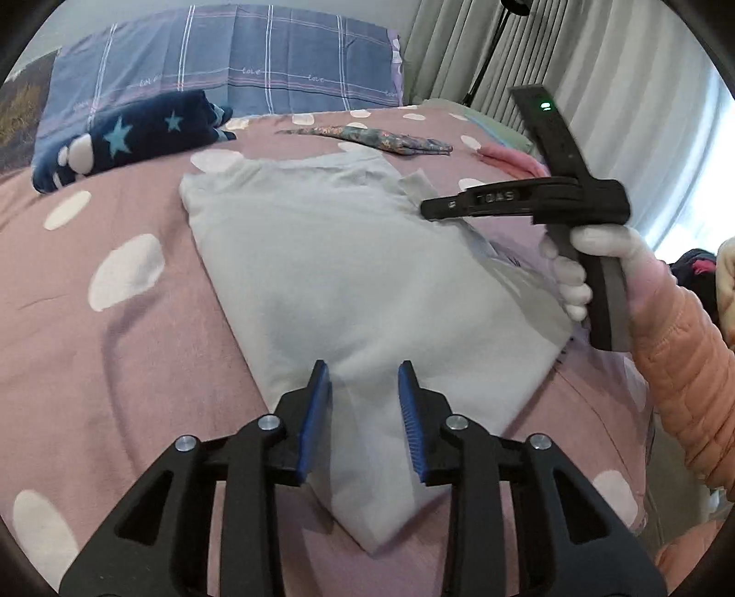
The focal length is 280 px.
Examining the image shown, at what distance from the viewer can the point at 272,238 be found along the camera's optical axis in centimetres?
17.2

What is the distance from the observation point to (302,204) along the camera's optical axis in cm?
21.7

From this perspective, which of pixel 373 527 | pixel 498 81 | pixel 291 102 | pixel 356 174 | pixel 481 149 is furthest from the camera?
pixel 498 81

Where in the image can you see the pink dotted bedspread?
[115,349]

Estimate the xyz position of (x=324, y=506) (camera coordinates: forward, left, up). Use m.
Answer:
(0.090, 0.016, -0.083)

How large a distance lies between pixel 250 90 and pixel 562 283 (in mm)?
974

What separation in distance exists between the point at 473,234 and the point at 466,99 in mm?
1284

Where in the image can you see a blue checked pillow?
(230, 60)

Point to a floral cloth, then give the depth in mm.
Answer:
(381, 138), 368 mm

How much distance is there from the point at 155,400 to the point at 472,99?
4.933ft

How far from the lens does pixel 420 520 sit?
0.09 metres

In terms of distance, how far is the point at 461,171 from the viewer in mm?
382

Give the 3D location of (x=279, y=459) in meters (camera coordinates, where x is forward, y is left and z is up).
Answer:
(0.065, 0.023, -0.043)

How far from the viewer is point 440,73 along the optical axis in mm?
1087

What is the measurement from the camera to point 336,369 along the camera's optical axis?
124 millimetres

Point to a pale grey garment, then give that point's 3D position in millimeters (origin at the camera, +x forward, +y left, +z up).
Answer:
[349, 276], at (166, 8, 13)

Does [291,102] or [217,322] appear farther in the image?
[291,102]

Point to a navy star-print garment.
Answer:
(133, 133)

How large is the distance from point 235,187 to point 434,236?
0.593ft

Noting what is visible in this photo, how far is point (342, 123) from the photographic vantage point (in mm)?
690

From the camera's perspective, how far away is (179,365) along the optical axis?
10.9cm

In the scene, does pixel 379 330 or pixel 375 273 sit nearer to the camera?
pixel 379 330
